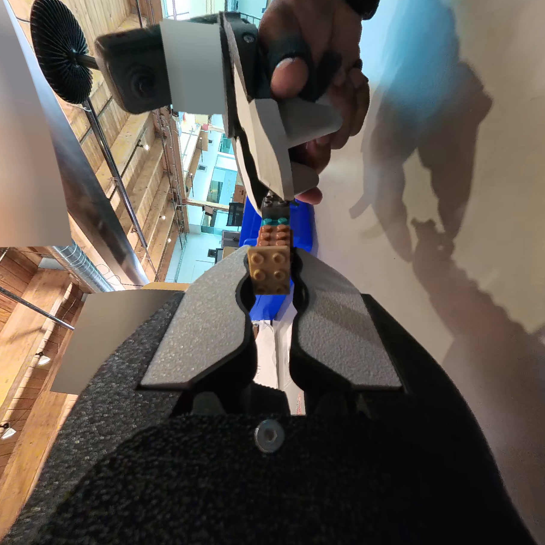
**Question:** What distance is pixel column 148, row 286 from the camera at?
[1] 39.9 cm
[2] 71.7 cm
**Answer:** 2

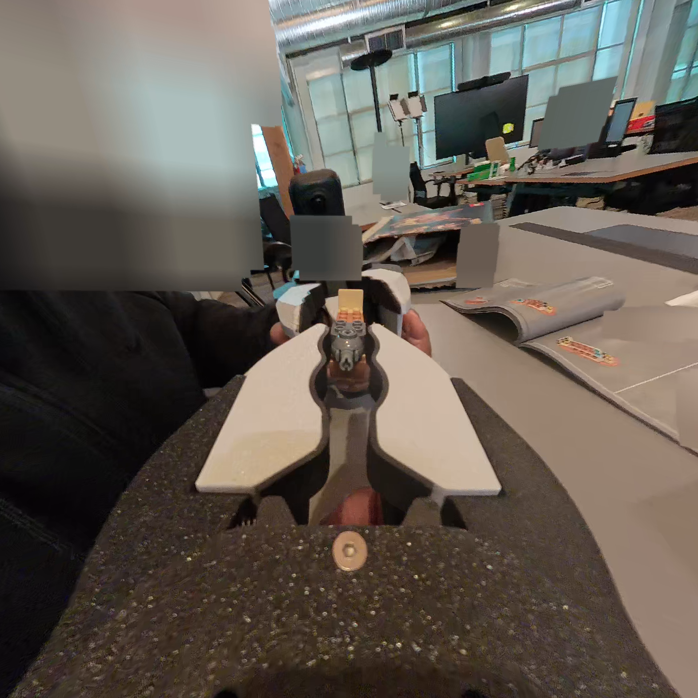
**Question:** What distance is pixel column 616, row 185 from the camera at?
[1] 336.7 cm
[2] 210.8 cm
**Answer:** 2

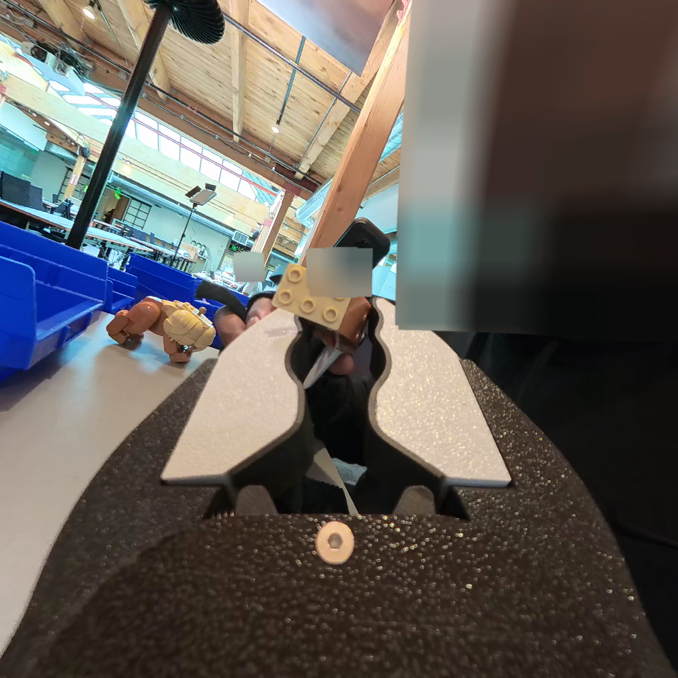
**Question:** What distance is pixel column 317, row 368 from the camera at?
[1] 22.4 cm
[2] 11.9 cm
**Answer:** 1

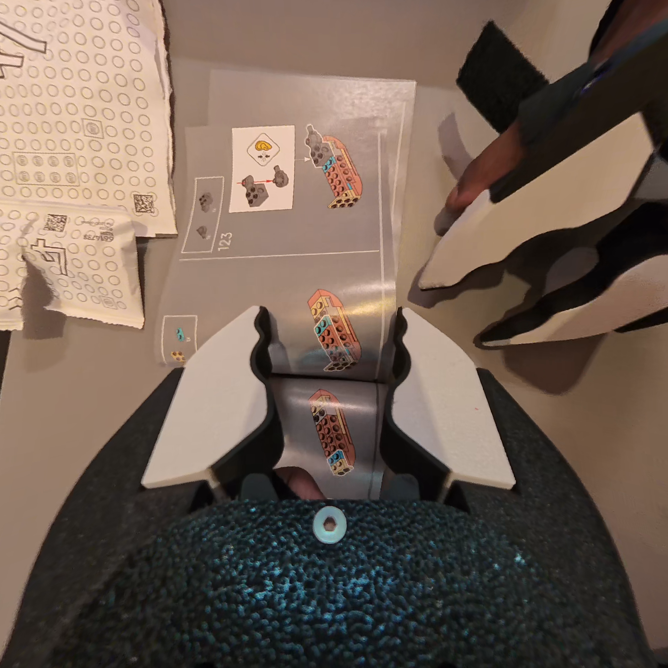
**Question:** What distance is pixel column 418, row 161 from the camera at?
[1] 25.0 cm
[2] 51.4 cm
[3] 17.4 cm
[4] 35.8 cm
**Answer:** 3

